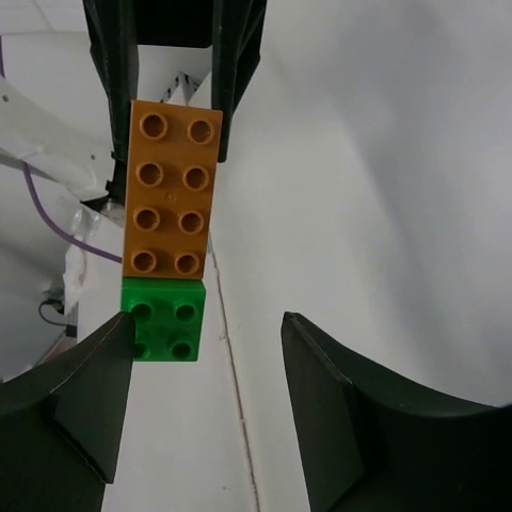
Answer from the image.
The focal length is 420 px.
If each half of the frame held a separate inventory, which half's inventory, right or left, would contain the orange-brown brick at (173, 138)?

left

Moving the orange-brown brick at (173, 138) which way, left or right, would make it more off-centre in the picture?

left

